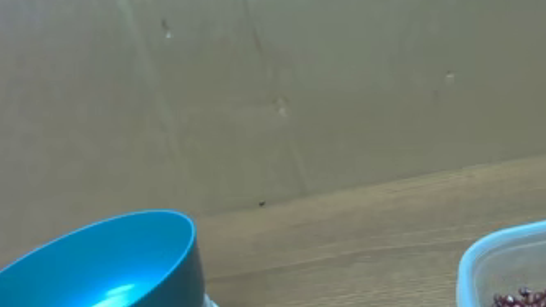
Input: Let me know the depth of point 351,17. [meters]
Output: 0.558
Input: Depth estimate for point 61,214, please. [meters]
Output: 0.748
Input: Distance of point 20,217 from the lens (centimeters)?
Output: 76.7
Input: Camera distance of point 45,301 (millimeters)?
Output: 441
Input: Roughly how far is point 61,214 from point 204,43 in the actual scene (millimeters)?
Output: 315
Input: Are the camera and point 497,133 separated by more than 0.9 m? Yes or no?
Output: No
